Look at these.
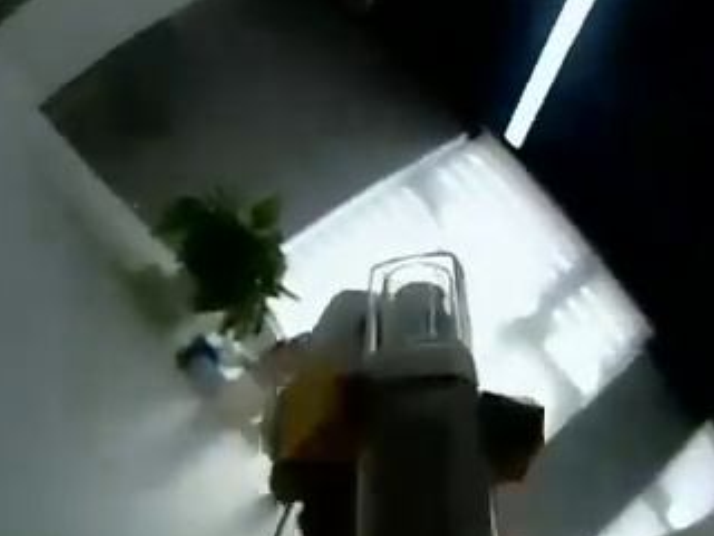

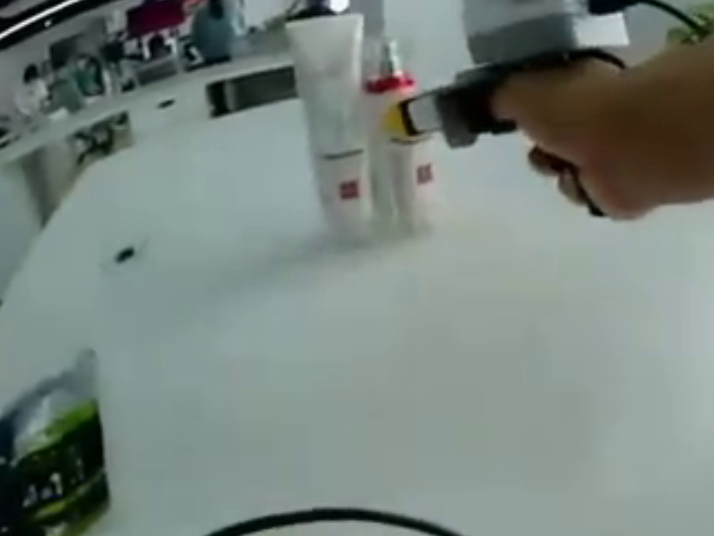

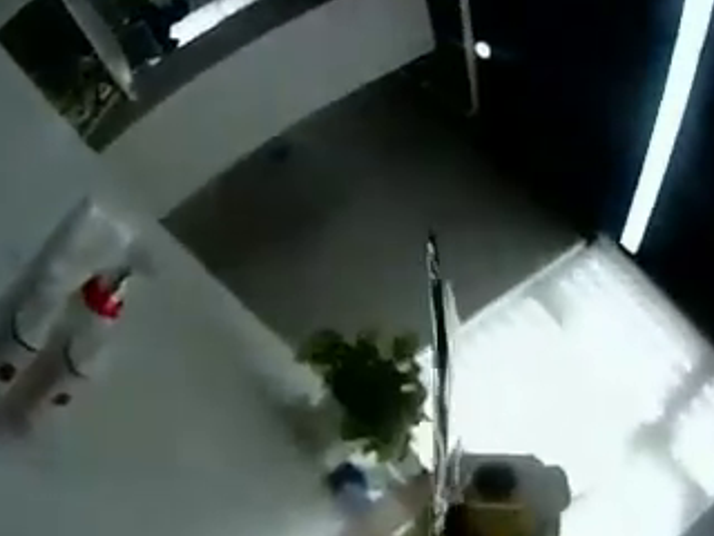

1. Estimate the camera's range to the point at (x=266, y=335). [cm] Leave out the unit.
160
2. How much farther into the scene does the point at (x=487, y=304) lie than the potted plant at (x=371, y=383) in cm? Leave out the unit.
148
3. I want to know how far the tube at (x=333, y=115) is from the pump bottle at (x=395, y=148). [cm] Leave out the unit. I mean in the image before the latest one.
6
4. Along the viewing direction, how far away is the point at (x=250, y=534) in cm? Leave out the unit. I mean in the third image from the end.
62
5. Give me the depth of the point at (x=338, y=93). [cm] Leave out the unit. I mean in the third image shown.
288
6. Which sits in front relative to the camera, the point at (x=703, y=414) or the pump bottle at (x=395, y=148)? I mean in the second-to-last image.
point at (x=703, y=414)
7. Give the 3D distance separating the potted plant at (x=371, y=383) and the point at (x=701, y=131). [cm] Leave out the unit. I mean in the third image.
203
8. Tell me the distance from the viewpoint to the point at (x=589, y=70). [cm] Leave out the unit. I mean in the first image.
212
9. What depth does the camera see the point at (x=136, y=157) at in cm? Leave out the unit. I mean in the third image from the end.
265
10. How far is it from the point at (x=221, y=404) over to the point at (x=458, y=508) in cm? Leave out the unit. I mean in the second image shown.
14
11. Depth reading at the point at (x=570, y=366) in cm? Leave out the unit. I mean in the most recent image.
234
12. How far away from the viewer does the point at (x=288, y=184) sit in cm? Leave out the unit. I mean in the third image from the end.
265
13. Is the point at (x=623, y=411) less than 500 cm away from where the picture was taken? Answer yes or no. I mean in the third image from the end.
Yes.
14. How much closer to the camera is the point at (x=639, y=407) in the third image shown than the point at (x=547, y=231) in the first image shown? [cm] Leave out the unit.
53
